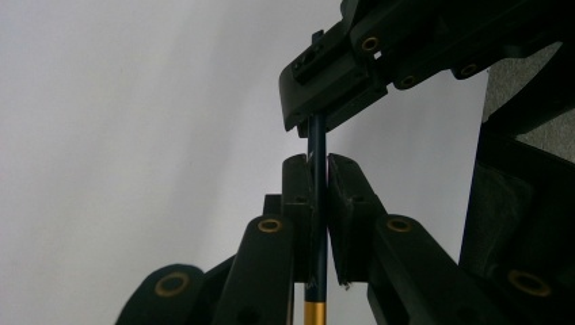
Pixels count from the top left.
Input: Work out how far pixel [191, 260] is from the camera's viewpoint.
[A] 11cm
[B] 3cm
[C] 19cm
[D] 6cm
Output: [C]
Input: The thin dark blue pen at [316, 136] is how far from the camera?
[A] 4cm
[B] 10cm
Output: [B]
Input: Give me the range from the camera to pixel [347, 244].
[A] 4cm
[B] 8cm
Output: [B]
Input: In terms of distance to the camera, which is greater: pixel [102, 257] or pixel [213, 60]?
[A] pixel [102, 257]
[B] pixel [213, 60]
Output: [B]
Input: Let me know the depth of pixel [444, 130].
[A] 70cm
[B] 32cm
[C] 47cm
[D] 22cm
Output: [D]
Input: Which of pixel [31, 252] and pixel [407, 232] is at the front, depth-wise?
[A] pixel [407, 232]
[B] pixel [31, 252]
Output: [A]
